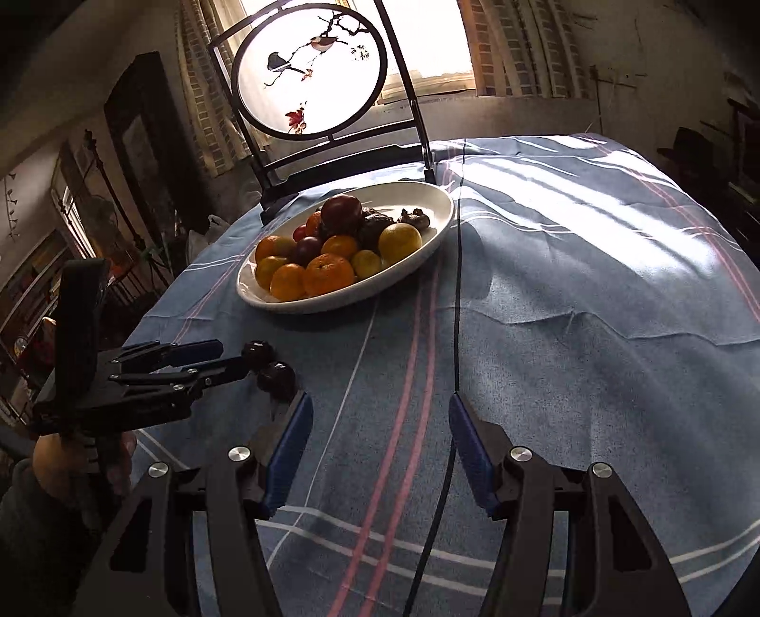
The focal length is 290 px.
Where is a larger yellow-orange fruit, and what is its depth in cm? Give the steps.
Location: (328, 273)
Endpoints: (303, 280), (350, 265)
Apparent size = √((350 - 303)² + (280 - 265)²) = 49 px
Physical size ≈ 4.2 cm
Distance = focal length × physical size / apparent size = 290 × 4.2 / 49 = 24.9 cm
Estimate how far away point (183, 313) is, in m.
0.37
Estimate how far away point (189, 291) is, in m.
0.41
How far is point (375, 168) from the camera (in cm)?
50.2
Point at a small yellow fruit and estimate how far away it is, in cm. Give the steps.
Location: (399, 240)
Endpoints: (380, 252), (416, 230)
Apparent size = √((416 - 380)² + (252 - 230)²) = 42 px
Physical size ≈ 3.8 cm
Distance = focal length × physical size / apparent size = 290 × 3.8 / 42 = 26.2 cm
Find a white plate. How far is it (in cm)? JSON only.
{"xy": [389, 198], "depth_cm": 37.1}
